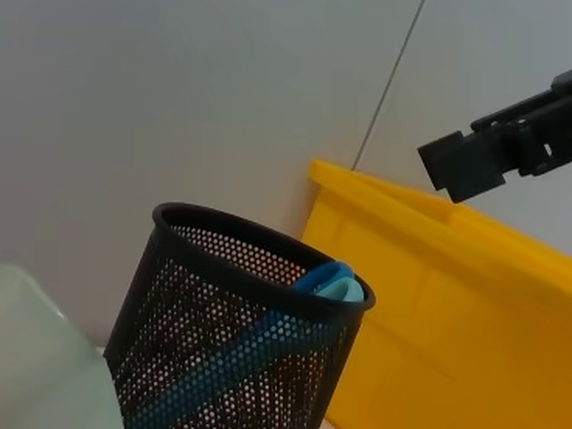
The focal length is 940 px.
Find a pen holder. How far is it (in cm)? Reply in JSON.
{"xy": [224, 358], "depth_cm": 29.5}
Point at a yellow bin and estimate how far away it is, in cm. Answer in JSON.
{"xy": [501, 355], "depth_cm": 42.0}
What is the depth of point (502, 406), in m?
0.414
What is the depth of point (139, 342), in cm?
30.6
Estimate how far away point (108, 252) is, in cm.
46.7
